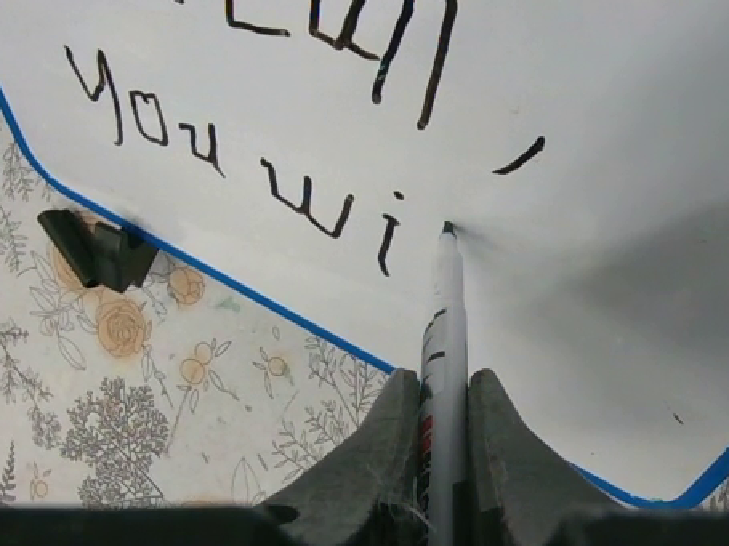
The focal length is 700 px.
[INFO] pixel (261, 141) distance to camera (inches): 8.5
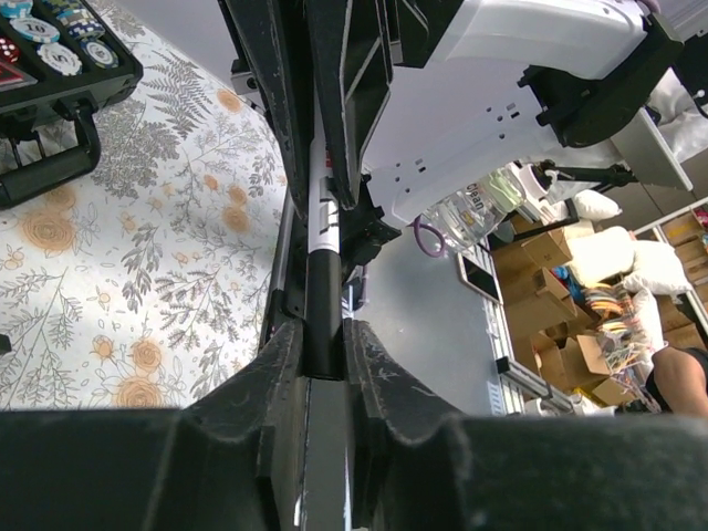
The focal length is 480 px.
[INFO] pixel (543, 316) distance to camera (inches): 93.4
